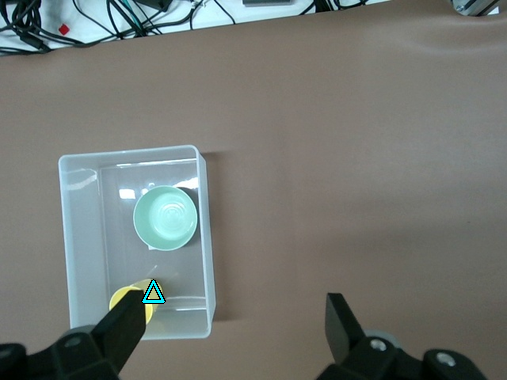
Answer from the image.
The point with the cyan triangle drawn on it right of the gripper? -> no
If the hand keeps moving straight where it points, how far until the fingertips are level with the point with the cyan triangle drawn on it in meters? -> Approximately 0.384 meters.
